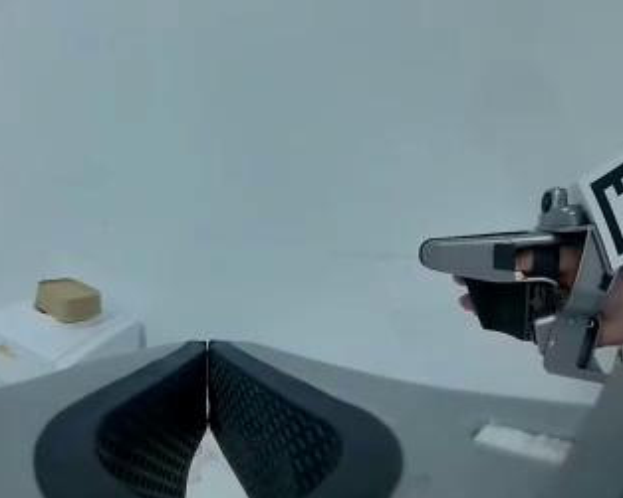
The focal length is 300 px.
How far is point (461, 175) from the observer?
69.0 cm

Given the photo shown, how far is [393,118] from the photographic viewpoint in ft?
2.184

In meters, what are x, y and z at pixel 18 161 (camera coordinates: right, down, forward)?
(-0.917, -0.246, 0.627)

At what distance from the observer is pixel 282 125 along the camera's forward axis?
0.656m

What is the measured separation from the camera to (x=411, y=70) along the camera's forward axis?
25.72 inches

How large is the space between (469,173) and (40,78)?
4.193 ft

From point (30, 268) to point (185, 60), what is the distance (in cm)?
80.4

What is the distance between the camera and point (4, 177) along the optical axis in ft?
2.069

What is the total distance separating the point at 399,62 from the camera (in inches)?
25.59

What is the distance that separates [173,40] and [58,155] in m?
0.489

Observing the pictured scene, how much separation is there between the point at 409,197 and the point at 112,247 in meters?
0.748

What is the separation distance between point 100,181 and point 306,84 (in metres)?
0.601

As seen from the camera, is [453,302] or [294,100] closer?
[294,100]

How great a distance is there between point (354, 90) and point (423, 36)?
0.778 ft

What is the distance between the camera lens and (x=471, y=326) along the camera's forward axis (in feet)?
2.425

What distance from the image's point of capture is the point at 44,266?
67.5cm

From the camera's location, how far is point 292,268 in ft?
2.294

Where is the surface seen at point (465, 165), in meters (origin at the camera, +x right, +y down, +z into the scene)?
(0.364, -0.177, 0.688)

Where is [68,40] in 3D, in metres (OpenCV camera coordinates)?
(-0.734, -0.651, 0.582)
